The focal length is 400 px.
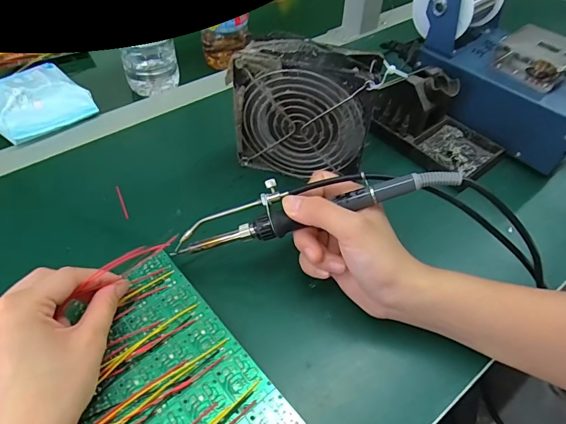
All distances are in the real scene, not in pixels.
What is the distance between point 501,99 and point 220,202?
0.967ft

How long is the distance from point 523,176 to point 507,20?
22.00 inches

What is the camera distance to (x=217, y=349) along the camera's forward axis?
27.0cm

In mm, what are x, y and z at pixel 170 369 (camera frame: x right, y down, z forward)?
(-74, 104, 261)

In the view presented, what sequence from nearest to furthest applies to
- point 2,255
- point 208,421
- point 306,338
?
point 208,421 → point 306,338 → point 2,255

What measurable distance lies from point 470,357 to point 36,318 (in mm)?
282

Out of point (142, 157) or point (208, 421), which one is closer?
point (208, 421)

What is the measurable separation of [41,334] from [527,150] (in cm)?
44.3

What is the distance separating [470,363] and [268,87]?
259mm

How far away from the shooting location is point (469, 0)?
38.1 centimetres

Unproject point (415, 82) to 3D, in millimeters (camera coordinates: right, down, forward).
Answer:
(130, -127, 388)

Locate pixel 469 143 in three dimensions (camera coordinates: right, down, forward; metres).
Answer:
(0.202, -0.074, 0.429)

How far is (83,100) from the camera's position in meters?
0.439

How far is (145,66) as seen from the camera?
483 millimetres

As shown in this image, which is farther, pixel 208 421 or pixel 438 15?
pixel 438 15

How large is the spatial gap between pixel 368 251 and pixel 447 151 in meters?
0.222

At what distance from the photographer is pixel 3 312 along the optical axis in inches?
8.27

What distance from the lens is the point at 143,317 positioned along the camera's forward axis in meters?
0.283

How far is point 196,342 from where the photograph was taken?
272 millimetres

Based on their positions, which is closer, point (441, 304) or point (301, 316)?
point (441, 304)

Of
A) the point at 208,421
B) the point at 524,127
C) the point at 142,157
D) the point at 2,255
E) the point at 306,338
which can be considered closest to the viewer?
the point at 208,421

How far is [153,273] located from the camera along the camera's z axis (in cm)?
30.5

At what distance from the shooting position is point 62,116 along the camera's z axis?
424 millimetres
